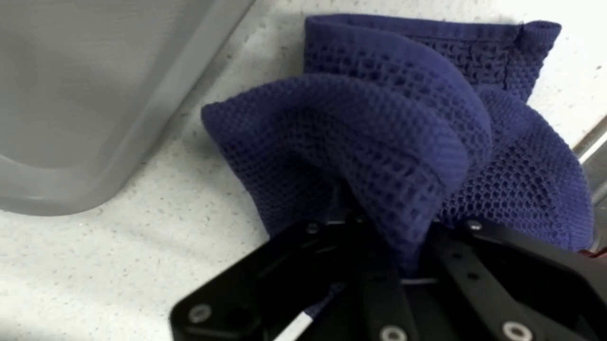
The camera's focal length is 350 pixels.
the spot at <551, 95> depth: 0.178 m
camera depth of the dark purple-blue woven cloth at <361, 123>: 0.116 m
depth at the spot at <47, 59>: 0.157 m
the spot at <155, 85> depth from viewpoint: 0.163 m
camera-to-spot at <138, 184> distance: 0.193 m
